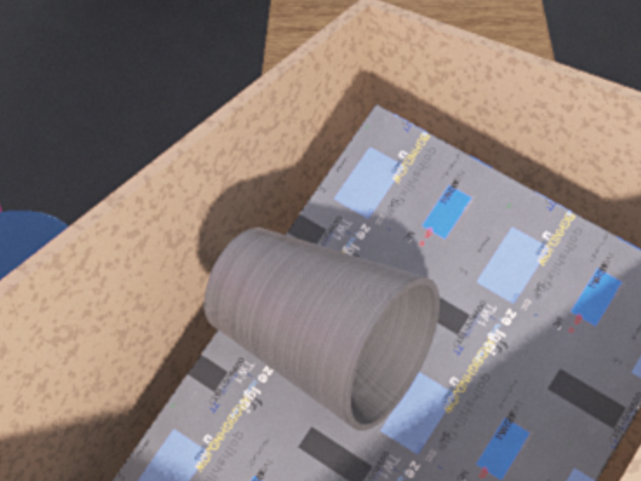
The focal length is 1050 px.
dist the cup near (x=325, y=320) to pixel (x=290, y=400) (centimeters) = 7.5
the cup near (x=325, y=320) distance to camera (centimeters) = 42.3
pixel (x=202, y=332)/pixel (x=329, y=309) closer to camera = pixel (x=329, y=309)
distance camera to pixel (x=145, y=92) (centimeters) = 234.0
